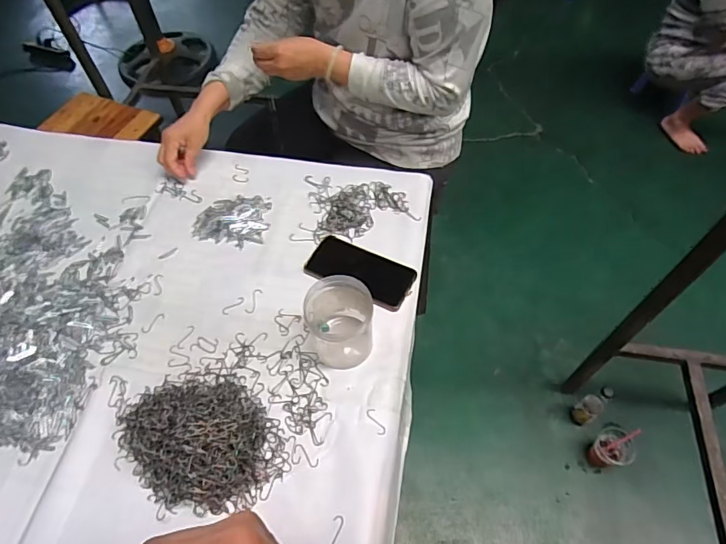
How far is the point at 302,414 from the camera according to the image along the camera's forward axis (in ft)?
2.07

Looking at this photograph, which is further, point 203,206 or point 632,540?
point 632,540

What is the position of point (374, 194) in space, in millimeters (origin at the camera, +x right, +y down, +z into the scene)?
(20, -138, 837)

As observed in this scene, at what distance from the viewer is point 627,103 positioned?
207.4 centimetres

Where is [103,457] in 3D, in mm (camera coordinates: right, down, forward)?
(-338, 241, 607)

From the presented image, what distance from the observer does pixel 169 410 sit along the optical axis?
0.57 metres

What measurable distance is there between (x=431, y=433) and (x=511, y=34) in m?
1.91

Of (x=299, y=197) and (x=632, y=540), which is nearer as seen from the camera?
(x=299, y=197)

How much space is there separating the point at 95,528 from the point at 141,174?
23.56 inches

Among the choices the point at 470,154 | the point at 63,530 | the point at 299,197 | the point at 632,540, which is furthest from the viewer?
the point at 470,154

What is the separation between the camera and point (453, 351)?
1477mm

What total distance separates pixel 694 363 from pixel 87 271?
4.285 feet

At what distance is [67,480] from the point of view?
23.50 inches

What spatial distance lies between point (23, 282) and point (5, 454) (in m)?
0.28

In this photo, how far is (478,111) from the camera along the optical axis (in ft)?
6.93

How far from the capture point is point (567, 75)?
86.78 inches

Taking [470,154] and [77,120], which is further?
[470,154]

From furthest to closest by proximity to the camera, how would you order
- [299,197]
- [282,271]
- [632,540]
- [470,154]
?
[470,154]
[632,540]
[299,197]
[282,271]

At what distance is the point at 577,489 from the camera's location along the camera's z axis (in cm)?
129.0

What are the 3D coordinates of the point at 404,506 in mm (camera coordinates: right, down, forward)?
(113, 638, 1270)

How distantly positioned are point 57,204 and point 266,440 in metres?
0.61

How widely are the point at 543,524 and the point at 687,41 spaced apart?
1844 mm

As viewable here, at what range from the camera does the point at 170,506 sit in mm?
564
